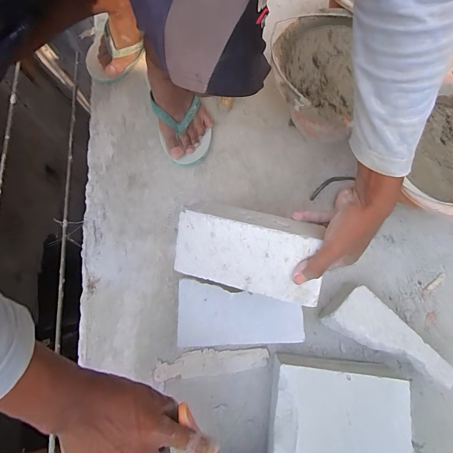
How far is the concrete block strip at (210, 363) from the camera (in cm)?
52.8
